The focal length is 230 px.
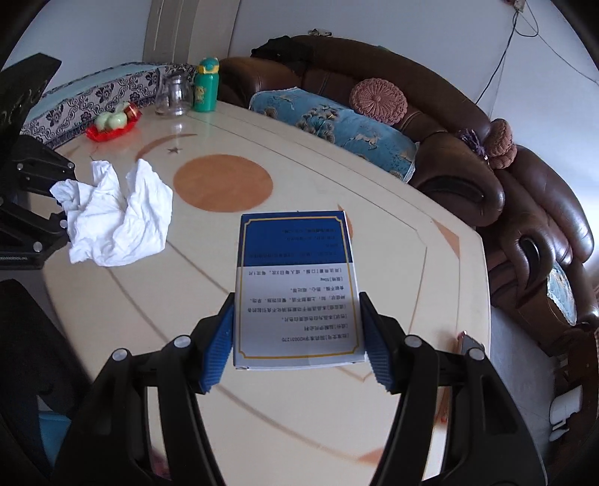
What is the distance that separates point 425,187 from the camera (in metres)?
0.93

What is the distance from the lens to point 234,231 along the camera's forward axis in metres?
0.35

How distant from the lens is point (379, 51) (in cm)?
113.4

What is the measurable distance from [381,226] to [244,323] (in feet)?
1.31

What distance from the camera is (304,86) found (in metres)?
1.37

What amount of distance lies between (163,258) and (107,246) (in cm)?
20.5

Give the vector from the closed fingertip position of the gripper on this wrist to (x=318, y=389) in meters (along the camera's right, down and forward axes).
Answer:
(0.020, 0.132, 0.092)

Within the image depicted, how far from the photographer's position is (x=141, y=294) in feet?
0.79

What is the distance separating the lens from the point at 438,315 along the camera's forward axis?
326 mm

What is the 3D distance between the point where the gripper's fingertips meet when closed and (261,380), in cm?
15.1

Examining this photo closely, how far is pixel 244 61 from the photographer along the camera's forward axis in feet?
3.59

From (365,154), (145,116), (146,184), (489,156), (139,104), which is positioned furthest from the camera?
(139,104)

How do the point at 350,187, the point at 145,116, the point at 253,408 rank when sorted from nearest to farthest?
the point at 253,408 → the point at 350,187 → the point at 145,116

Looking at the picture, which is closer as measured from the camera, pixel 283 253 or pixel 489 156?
pixel 283 253

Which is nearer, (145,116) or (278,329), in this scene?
(278,329)

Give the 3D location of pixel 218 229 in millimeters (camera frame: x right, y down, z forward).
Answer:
(-125, -17, 342)

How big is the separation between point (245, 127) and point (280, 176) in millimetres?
280

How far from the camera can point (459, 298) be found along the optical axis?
36.5 centimetres

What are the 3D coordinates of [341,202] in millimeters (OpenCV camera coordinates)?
(87, -80, 467)

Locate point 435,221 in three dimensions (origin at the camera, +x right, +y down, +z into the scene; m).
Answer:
(0.352, -0.050, 0.524)

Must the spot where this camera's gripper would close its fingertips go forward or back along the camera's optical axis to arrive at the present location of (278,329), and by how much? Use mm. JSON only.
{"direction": "back", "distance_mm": 31}

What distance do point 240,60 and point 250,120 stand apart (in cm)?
88.0

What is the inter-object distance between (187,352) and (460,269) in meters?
0.54

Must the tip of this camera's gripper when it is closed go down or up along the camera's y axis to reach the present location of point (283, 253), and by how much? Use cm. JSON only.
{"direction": "up", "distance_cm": 3.0}

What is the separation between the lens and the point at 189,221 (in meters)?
0.34

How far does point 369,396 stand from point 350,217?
31.8cm

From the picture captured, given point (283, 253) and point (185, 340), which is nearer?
point (185, 340)
